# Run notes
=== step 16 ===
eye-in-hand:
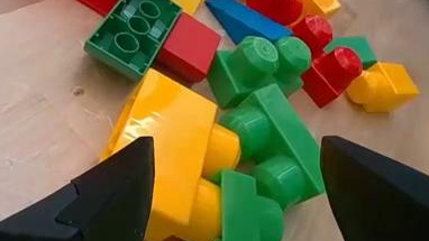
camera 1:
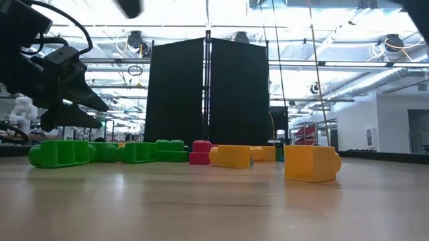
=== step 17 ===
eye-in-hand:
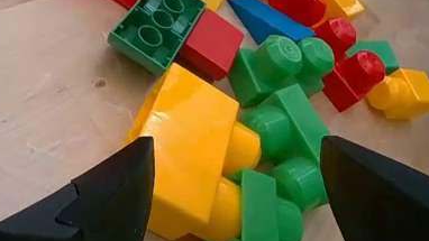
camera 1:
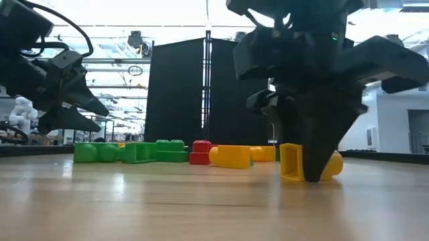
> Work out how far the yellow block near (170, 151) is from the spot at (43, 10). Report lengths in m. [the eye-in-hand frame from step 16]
0.111 meters
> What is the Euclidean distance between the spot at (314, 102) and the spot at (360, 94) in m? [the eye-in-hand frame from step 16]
0.047 meters
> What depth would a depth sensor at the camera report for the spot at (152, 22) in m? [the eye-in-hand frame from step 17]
0.186 meters
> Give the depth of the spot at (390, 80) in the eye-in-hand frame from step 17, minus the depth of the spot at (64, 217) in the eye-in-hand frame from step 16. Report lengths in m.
0.231 meters
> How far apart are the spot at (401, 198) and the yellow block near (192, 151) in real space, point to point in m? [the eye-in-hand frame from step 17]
0.090 meters
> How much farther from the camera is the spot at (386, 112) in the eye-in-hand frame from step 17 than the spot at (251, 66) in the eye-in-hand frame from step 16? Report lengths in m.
0.098 meters
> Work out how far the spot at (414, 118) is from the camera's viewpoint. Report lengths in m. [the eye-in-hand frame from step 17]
0.336 meters
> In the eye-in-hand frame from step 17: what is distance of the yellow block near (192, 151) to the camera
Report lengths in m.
0.149 meters
